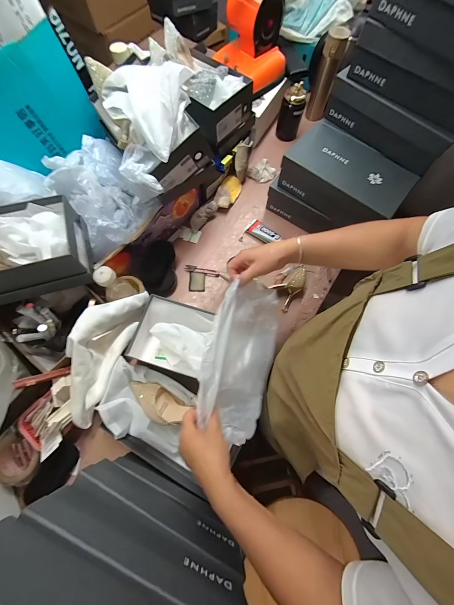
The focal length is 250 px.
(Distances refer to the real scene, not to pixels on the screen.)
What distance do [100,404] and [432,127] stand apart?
0.920 m

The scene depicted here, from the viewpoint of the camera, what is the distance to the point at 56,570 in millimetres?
266

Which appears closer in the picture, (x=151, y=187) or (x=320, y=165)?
(x=151, y=187)

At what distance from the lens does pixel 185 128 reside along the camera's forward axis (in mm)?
535

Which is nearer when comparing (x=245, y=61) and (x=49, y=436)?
(x=49, y=436)

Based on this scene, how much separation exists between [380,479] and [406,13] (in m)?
0.743

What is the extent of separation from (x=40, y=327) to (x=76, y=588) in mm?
423

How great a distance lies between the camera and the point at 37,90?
0.528 metres

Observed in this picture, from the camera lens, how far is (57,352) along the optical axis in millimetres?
640

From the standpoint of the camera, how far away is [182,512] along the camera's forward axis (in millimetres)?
449

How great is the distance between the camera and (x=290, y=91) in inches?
31.01

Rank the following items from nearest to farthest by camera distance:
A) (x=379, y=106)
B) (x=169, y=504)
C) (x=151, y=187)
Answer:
1. (x=169, y=504)
2. (x=151, y=187)
3. (x=379, y=106)

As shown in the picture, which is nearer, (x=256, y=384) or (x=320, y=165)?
(x=256, y=384)

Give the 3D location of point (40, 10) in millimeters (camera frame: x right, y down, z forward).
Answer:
(-354, -554, 474)

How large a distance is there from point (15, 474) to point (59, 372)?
0.252m

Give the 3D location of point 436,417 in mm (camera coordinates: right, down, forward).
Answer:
(159, 88, 190)

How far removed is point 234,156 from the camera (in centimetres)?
75.8

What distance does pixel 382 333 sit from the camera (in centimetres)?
25.9

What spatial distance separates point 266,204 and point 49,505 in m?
0.816

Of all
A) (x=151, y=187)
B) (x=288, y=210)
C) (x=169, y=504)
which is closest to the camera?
(x=169, y=504)

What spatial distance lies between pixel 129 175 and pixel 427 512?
0.620 metres

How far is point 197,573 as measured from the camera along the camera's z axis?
33.9 centimetres

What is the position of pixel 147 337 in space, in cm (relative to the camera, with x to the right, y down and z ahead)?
(-20.4, 9.0, 64.1)
